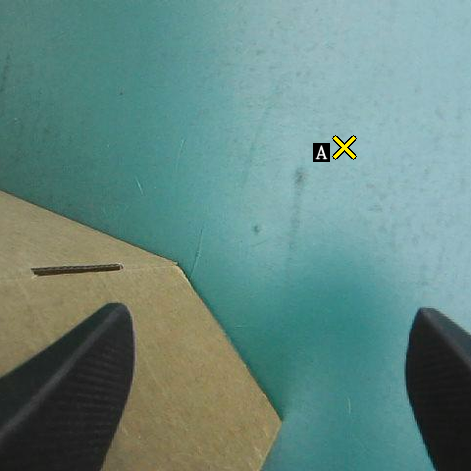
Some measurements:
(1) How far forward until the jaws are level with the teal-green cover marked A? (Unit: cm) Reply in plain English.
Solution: 16.2 cm ahead.
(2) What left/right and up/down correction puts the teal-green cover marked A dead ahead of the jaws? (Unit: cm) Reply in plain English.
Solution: 4.3 cm right and 1.2 cm up, then it's aligned.
